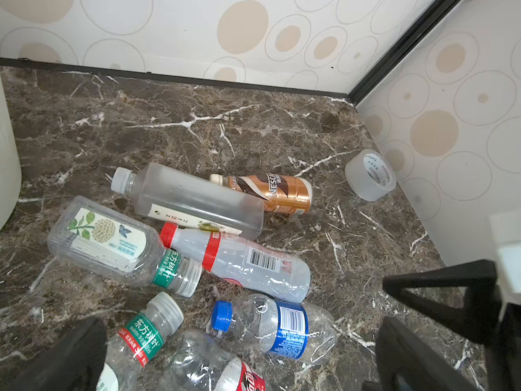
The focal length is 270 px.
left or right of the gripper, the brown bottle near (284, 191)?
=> In the photo, the brown bottle near (284, 191) is found to the right of the gripper.
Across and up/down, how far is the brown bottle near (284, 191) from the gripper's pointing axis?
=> To center the brown bottle near (284, 191) on the tool axis, the gripper moves 0.074 m to the right and 0.118 m down.
